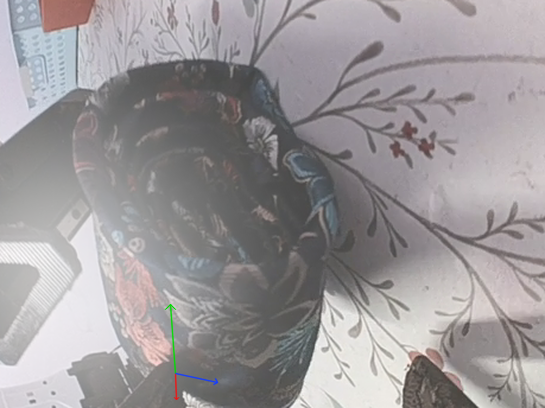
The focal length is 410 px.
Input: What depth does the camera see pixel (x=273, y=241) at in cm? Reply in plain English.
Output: I'd estimate 11.6 cm.
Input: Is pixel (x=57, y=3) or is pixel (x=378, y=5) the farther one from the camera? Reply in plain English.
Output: Pixel (x=57, y=3) lies farther out.
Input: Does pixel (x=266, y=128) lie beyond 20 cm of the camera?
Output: no
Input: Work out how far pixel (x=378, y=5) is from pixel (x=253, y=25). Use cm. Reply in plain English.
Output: About 5.3 cm, straight-line.
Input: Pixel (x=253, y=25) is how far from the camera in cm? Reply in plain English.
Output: About 11.9 cm.
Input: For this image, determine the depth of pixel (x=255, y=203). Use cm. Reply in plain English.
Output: Pixel (x=255, y=203) sits about 12.1 cm away.
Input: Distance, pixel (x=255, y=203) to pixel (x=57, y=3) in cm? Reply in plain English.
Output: That's roughly 29.2 cm.
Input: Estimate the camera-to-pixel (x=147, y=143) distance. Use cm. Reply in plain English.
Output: It's roughly 11.6 cm from the lens.
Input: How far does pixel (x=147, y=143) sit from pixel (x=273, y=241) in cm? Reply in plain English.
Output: approx 4.7 cm
